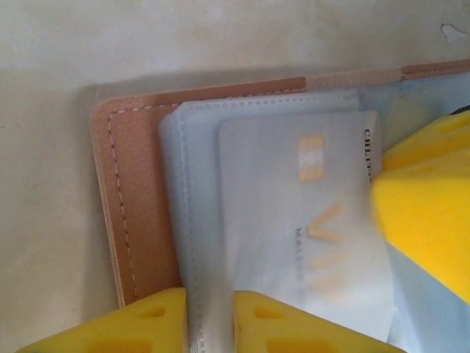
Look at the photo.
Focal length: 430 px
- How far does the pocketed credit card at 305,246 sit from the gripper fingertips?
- The fingertips are 2.9cm from the pocketed credit card at 305,246.
